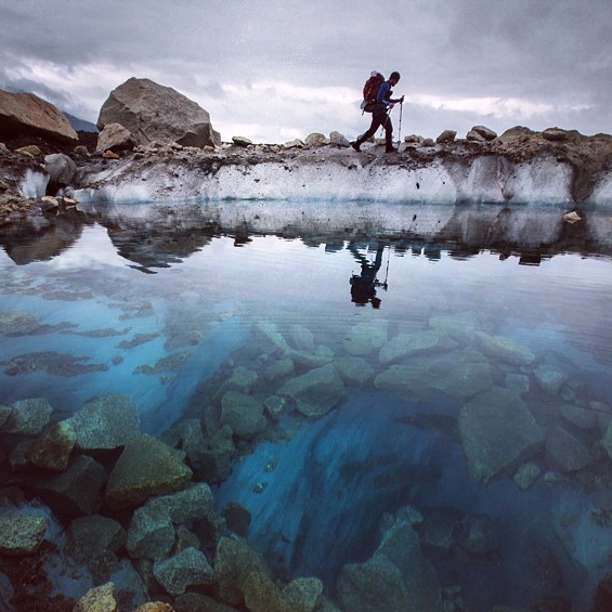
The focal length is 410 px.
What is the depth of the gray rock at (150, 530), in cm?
208.7
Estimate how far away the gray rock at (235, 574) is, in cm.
200.6
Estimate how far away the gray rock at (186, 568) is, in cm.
196.5
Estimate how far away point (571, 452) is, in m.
2.57
